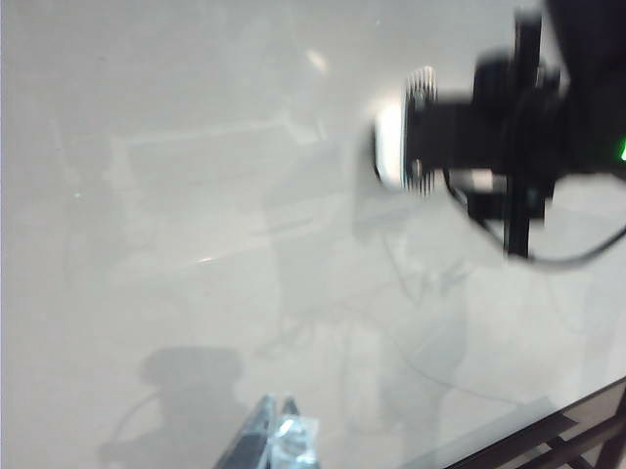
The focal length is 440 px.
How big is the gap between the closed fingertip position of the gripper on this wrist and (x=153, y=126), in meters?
0.277

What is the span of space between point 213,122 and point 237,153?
0.098ft

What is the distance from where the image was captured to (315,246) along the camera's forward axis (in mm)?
416

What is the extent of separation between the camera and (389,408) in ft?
1.803

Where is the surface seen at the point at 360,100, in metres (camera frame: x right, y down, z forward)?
(0.033, -0.116, 0.378)

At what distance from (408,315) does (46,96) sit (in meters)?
0.394

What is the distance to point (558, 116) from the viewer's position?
11.05 inches

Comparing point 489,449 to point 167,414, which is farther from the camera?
point 489,449

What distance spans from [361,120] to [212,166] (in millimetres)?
134

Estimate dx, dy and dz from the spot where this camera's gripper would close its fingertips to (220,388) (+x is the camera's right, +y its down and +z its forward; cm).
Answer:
(-8.8, 11.0, 33.5)

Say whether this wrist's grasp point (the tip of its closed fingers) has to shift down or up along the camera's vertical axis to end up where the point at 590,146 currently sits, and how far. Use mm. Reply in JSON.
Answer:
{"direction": "up", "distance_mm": 89}

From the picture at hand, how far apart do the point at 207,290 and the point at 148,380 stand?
0.097 m

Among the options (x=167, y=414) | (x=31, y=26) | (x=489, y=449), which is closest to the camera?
(x=31, y=26)

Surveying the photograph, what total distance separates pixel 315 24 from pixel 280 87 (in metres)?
0.053

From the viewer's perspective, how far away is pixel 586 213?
57.3 centimetres

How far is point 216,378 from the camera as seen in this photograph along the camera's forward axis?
1.389 feet

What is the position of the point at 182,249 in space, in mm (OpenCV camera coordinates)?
(-114, 11, 363)

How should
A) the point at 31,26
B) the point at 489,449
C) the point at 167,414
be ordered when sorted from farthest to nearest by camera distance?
the point at 489,449, the point at 167,414, the point at 31,26

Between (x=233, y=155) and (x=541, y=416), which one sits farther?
(x=541, y=416)

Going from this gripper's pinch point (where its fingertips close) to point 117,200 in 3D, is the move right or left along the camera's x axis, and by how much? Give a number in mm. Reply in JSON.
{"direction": "left", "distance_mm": 141}

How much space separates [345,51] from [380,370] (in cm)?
34.9

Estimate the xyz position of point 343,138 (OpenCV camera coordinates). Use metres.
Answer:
(0.020, -0.085, 0.385)

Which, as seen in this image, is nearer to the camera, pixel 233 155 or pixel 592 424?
pixel 233 155

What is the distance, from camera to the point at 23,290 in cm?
32.5

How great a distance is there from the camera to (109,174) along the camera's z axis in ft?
1.050

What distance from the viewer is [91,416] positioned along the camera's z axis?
0.383m

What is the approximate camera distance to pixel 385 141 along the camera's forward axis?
38.9 centimetres
